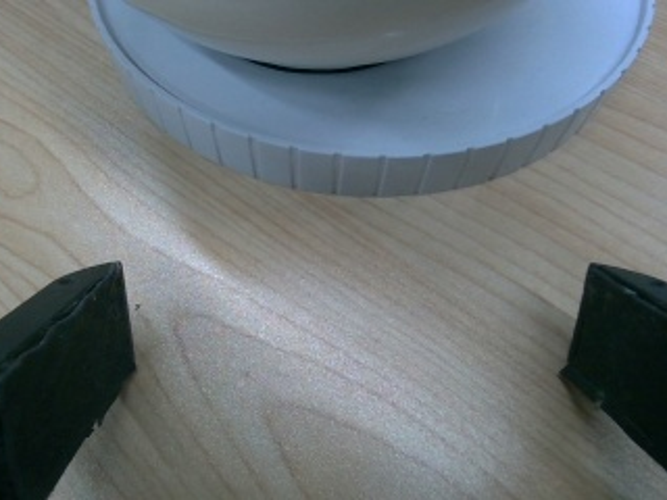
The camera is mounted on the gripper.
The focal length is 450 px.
Input: The surface at (90, 61) or the surface at (336, 367), which one's closer?
Output: The surface at (336, 367).
Input: Is the gap between the camera and the surface at (626, 82) smaller than 60 millimeters? (Y/N)
Output: N.
Input: So how far is the surface at (188, 398) from the surface at (103, 221)? Measure in millimeters.
Output: 49 millimeters.
Input: I'd like the distance from the camera to the surface at (103, 221). Measure in millimeters.
Output: 108 millimeters.
Input: Let me know the depth of the surface at (48, 61). Measure in millimeters.
Output: 133 millimeters.
Input: 47 millimeters: is the surface at (188, 398) farther than that from the camera? (Y/N)
Output: Y.
